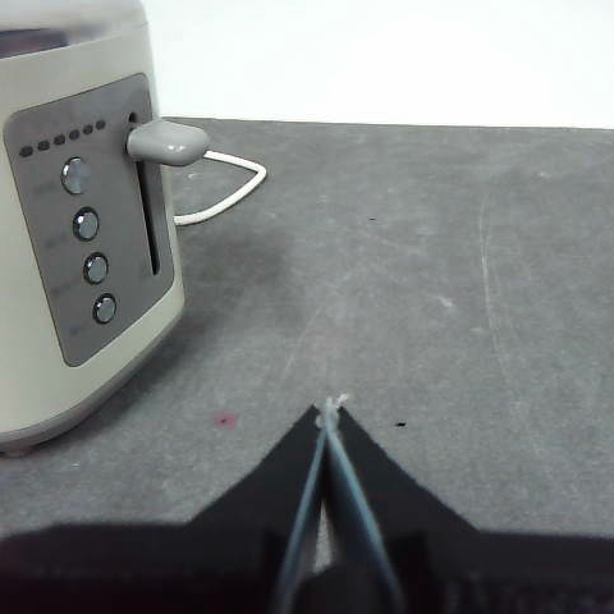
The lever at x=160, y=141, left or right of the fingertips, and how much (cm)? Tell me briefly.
7.3 cm left or so.
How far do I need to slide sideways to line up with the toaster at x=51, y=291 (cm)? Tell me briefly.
Close to 11.1 cm left.
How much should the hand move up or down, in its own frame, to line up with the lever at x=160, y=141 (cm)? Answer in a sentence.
Nudge it 4.9 cm up.
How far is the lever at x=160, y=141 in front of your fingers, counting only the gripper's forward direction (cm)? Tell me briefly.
Approx. 13.6 cm.
